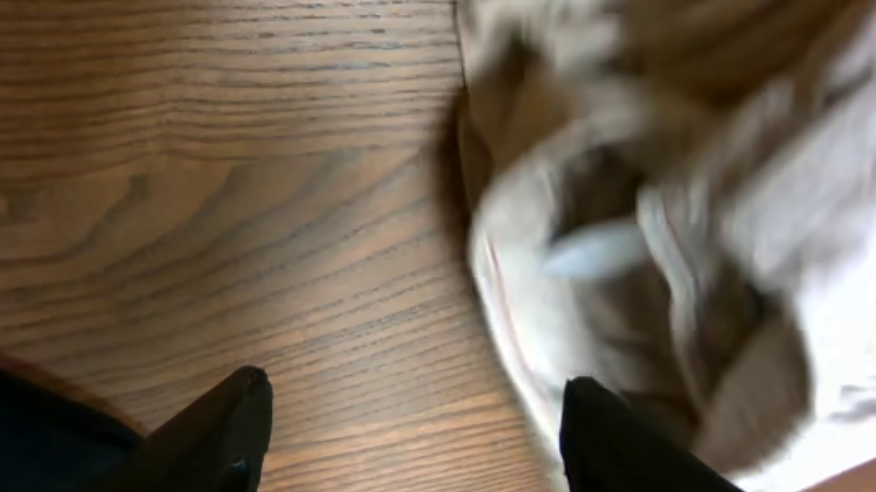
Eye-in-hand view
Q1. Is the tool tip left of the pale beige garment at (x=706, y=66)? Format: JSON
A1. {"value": true}

